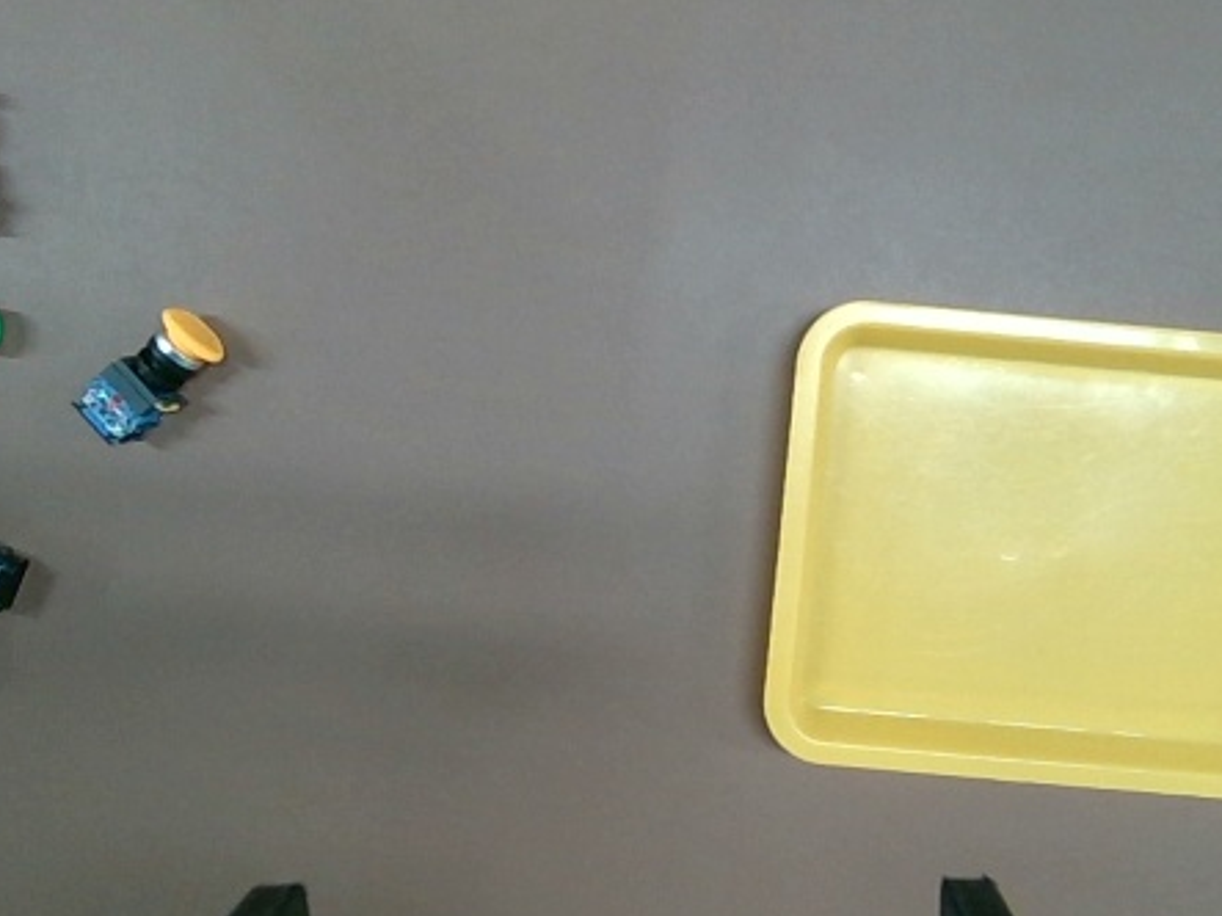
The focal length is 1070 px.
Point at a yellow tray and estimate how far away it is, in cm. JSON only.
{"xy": [1074, 547], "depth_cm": 62.8}
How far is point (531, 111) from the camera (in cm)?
60.0
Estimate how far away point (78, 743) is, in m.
0.650
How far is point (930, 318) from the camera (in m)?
0.595
